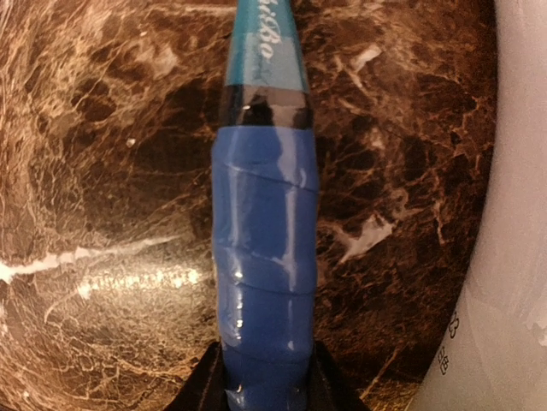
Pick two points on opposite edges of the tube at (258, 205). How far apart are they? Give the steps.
Real size ≈ 2.4 cm
Edges: (214, 205), (316, 205)
Size in the image = 316 − 214 = 102 px
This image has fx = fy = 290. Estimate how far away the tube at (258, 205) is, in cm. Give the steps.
Distance from the camera = focal length × real size / size in the image = 290 × 2.4 / 102 = 6.8 cm
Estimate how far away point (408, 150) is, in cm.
8.0
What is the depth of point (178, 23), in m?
0.08
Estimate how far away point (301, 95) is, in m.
0.06
